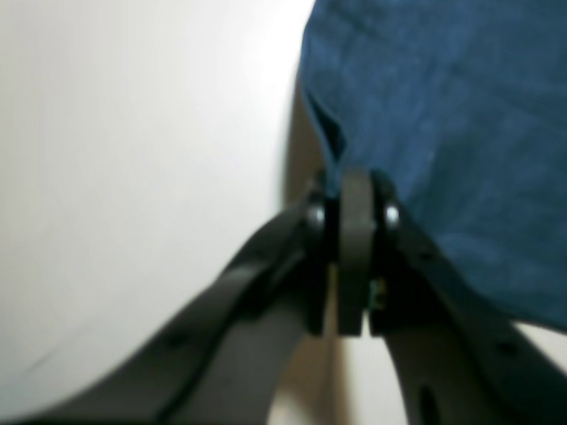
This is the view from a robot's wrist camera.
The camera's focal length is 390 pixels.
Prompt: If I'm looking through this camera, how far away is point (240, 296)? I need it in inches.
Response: ~2.9 inches

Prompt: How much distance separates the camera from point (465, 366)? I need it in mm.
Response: ~59 millimeters

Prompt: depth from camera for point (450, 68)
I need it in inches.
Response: ~6.1 inches

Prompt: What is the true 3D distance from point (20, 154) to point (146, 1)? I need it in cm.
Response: ~7.0 centimeters

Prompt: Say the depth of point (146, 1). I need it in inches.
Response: ~6.0 inches

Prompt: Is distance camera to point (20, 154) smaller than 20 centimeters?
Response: Yes

